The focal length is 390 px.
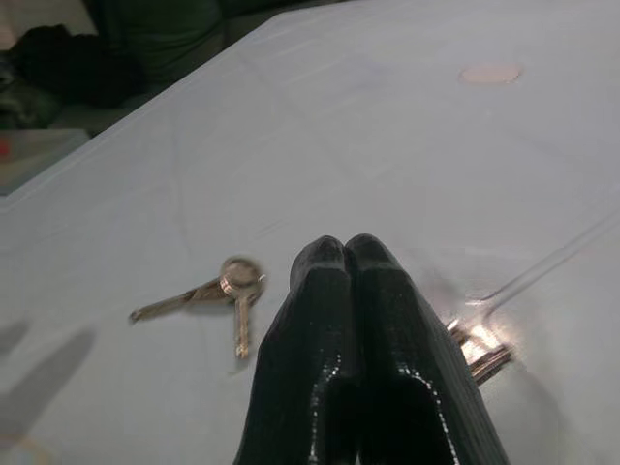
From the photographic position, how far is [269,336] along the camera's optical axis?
6.8cm

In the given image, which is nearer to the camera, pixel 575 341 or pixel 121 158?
pixel 575 341

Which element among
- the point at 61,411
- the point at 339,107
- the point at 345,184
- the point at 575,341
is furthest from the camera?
the point at 339,107

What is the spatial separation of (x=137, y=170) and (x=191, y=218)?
0.111 m

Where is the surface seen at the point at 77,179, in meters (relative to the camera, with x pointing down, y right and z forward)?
(-0.042, -0.208, 0.352)

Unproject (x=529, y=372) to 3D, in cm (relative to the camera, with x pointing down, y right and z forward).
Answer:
(5.1, 7.7, 13.7)

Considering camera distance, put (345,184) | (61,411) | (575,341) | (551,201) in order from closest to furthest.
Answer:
(575,341)
(61,411)
(551,201)
(345,184)

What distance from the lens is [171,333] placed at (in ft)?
0.613

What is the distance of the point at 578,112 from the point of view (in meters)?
0.261

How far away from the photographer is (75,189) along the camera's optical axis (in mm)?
336

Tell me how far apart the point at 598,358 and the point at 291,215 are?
0.526ft

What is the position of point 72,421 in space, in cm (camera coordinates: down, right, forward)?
(8.1, -9.9, 16.3)

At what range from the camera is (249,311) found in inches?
7.27

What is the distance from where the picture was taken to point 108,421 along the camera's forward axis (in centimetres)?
15.9

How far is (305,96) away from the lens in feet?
1.270

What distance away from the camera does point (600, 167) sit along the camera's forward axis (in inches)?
8.47

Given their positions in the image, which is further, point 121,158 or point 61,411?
point 121,158

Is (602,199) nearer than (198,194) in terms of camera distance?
Yes

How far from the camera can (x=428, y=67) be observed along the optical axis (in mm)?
378

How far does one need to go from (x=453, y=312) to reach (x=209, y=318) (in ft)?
0.364

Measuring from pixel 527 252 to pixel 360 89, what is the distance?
0.242 m

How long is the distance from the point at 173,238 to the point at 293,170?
9.3 centimetres

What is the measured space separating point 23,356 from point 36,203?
0.593 feet
